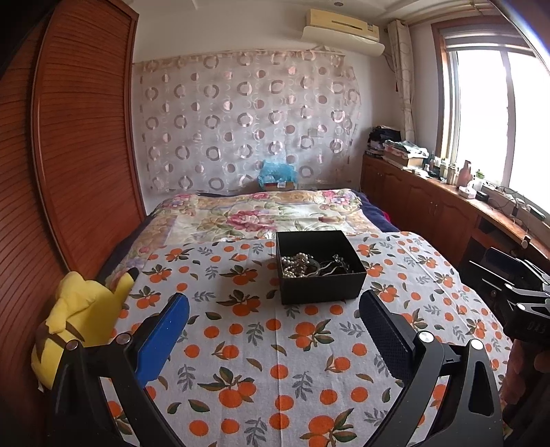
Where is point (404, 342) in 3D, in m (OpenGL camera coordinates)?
(0.050, -0.042, -0.062)

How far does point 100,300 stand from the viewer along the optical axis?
41.4 centimetres

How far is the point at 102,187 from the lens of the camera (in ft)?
2.442

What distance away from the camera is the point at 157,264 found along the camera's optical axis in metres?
0.388

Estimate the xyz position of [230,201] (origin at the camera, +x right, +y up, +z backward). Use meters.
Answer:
(-0.299, 0.221, -1.412)

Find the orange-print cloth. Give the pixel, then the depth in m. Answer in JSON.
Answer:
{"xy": [261, 347], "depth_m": 0.247}

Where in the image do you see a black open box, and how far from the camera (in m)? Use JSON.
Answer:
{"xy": [320, 289], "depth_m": 0.297}

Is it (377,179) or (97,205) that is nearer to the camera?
(97,205)

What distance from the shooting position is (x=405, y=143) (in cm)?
156.7

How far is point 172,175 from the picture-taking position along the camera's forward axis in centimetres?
196.0

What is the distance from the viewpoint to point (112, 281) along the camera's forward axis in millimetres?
606

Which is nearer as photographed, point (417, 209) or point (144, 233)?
point (144, 233)

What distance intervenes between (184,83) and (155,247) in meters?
1.698

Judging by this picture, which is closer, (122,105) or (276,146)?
(122,105)

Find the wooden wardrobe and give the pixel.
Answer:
[76,144]

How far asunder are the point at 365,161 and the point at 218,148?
1570 millimetres

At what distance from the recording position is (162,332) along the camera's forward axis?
77 millimetres

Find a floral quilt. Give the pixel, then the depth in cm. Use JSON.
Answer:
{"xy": [261, 217], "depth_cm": 123.0}

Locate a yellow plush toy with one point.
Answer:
[79,323]

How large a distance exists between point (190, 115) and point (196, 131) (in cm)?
18.5

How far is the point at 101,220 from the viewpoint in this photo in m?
0.742

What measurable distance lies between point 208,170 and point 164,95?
94.8cm
